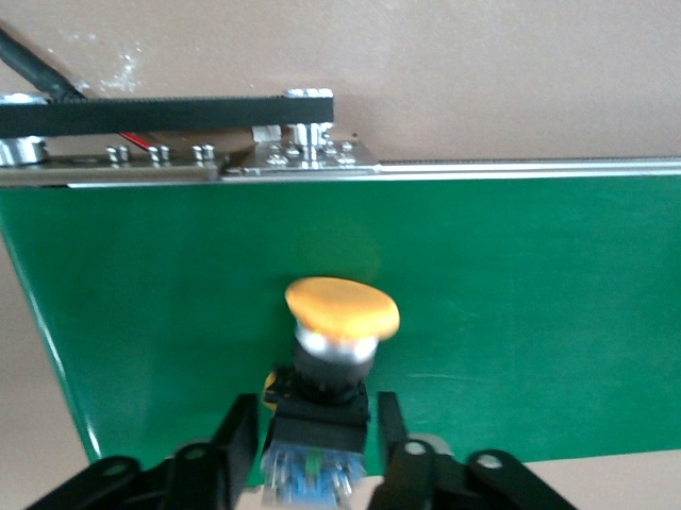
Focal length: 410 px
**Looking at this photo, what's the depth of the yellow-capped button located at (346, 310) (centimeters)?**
13.8

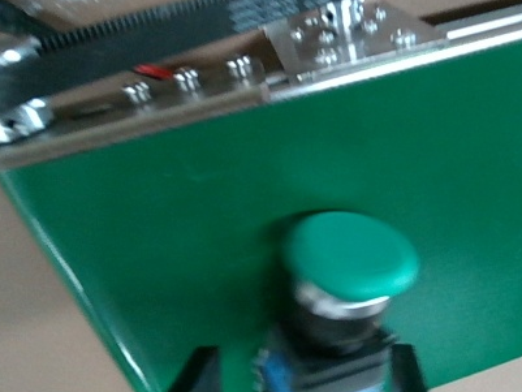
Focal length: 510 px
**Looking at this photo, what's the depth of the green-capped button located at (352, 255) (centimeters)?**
15.7

